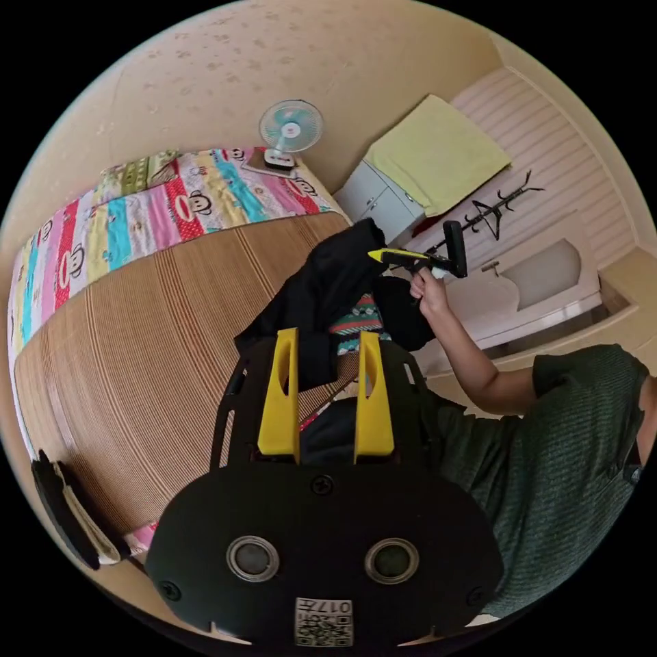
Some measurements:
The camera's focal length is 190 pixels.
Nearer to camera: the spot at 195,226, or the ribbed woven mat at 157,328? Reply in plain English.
The nearer one is the ribbed woven mat at 157,328.
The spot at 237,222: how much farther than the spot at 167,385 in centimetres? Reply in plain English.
The spot at 237,222 is 24.4cm farther back.
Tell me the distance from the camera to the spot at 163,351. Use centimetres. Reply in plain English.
Depth: 41.7cm.
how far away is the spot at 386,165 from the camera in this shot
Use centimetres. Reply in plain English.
Approximately 125.4cm.
